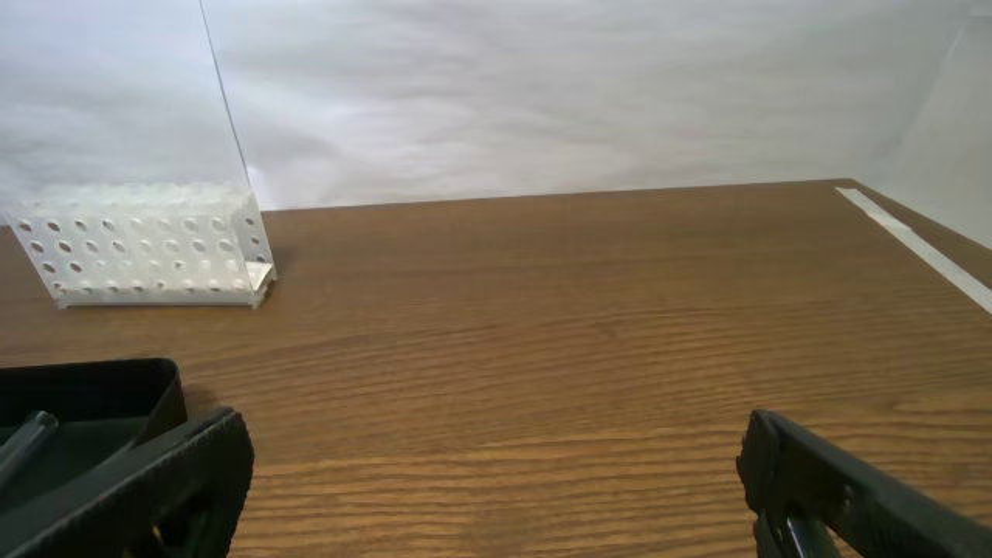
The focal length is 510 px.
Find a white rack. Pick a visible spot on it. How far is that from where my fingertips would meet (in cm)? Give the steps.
Where the fingertips would meet: pixel (499, 434), depth ≈ 9.8 cm
White rack: pixel (129, 242), depth ≈ 41.7 cm
Ahead = object depth - fingertip depth = 41.7 - 9.8 = 31.9 cm
Right of the fingertips ≈ -30.6 cm
Down from the fingertips ≈ -6.4 cm
Total distance = √(ahead² + right² + down²) = √(31.9² + (-30.6)² + (-6.4)²) = 44.7 cm
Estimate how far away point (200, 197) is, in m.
0.415
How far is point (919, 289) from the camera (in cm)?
44.7
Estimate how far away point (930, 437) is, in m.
0.309
